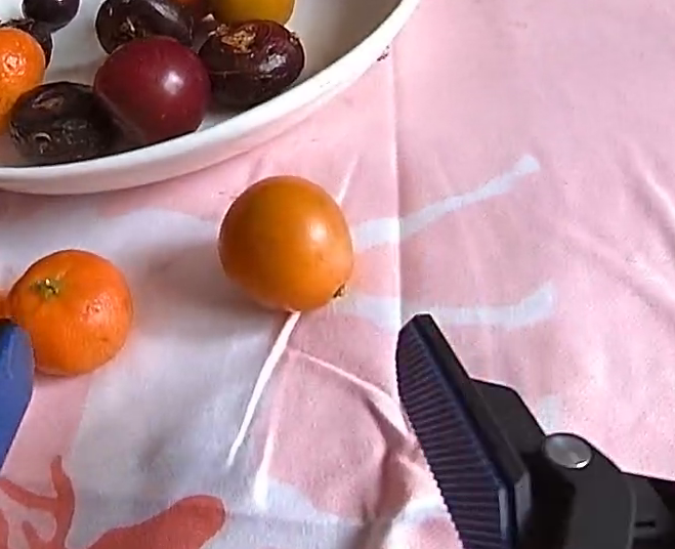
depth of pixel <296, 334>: 18 centimetres.
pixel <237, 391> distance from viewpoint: 17 centimetres.
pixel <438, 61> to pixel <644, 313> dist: 13 centimetres.
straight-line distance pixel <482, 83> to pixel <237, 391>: 14 centimetres.
